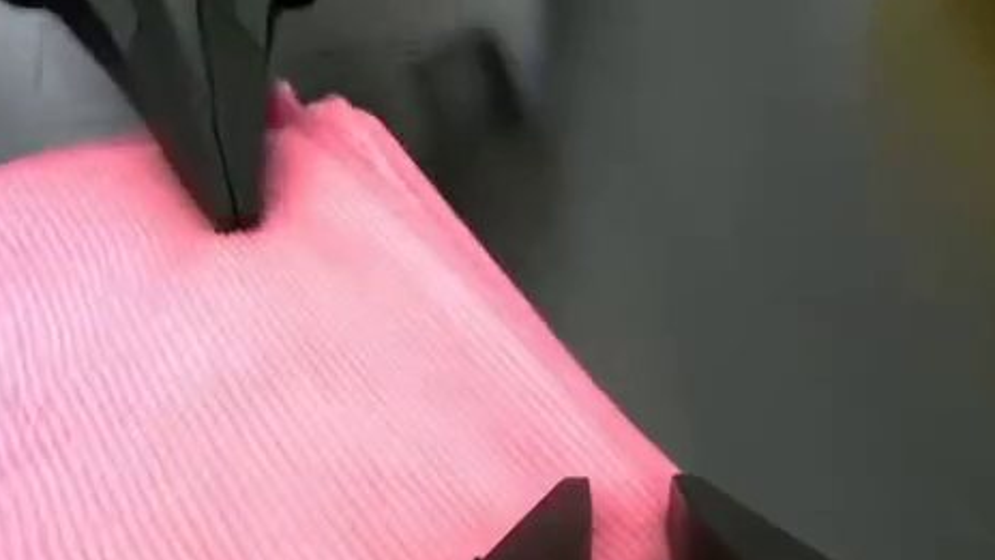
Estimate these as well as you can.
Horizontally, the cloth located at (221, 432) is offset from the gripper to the left.
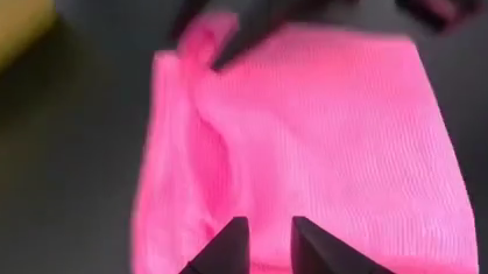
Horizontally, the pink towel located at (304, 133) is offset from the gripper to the right.
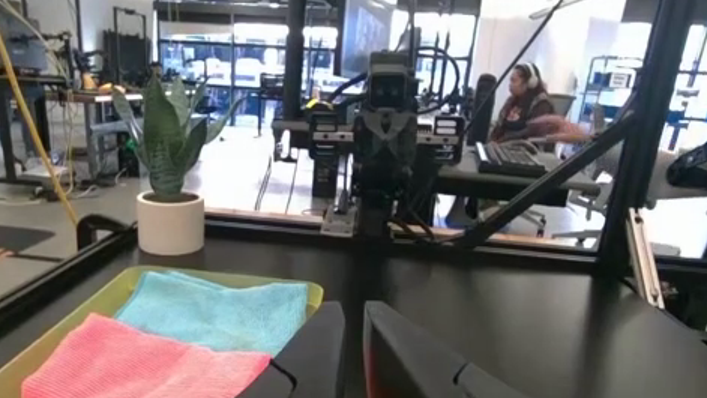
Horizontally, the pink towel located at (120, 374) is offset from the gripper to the left.
